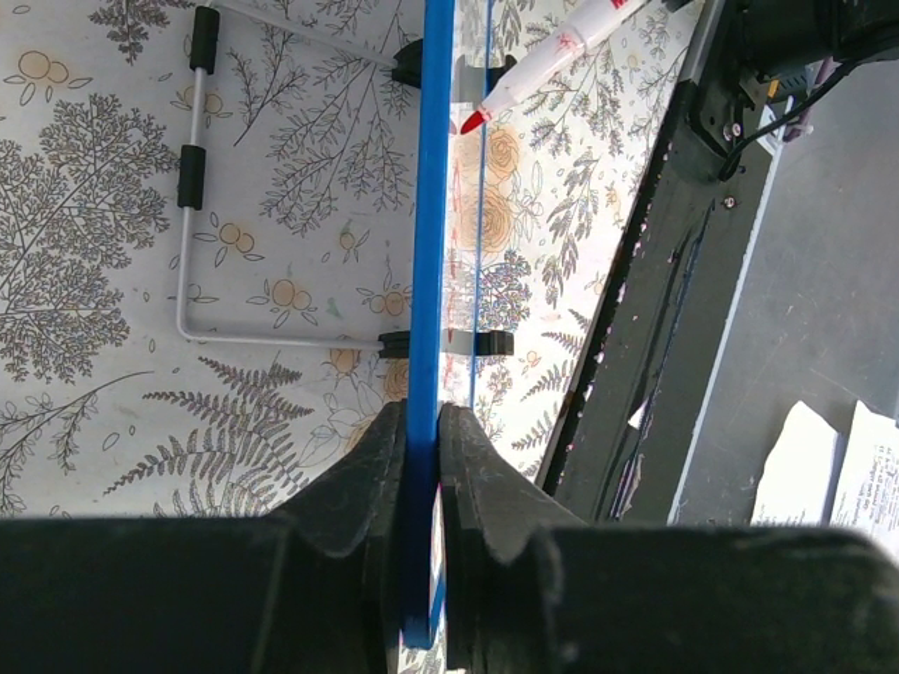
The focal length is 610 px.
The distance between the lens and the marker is 144 mm.
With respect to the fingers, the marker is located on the right.
